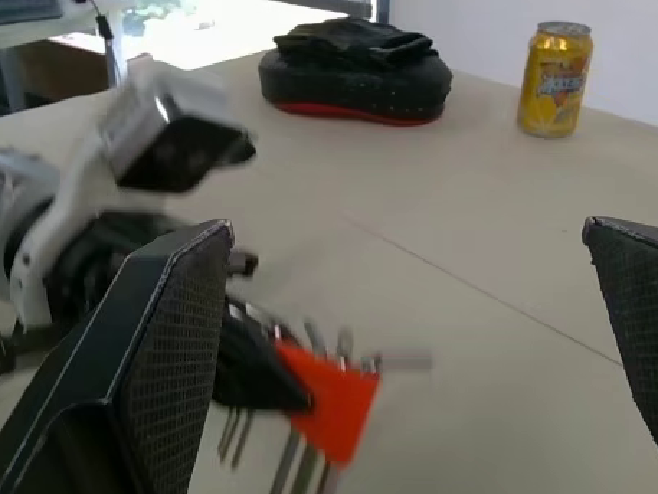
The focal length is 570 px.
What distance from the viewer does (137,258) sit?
0.077m

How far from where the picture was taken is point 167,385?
71mm

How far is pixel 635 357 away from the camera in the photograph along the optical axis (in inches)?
3.40

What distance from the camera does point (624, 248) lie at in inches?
3.50

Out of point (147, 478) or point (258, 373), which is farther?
point (258, 373)

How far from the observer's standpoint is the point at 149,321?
2.65 inches

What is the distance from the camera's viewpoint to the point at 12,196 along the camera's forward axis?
0.867 ft

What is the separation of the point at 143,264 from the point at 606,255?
7.4 cm

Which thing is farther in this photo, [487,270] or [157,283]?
[487,270]

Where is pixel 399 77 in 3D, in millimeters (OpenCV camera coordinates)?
(77, -186, 610)

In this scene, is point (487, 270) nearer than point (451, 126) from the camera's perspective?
Yes

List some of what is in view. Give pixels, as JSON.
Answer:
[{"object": "holder", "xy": [330, 396]}]

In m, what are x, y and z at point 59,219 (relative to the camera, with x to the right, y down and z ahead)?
(-0.114, -0.012, 0.240)

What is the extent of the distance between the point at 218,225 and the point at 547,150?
54.5 cm

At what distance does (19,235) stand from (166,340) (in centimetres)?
22.9

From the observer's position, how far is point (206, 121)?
22.2cm

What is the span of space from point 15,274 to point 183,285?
207 mm

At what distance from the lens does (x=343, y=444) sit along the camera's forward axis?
0.204m
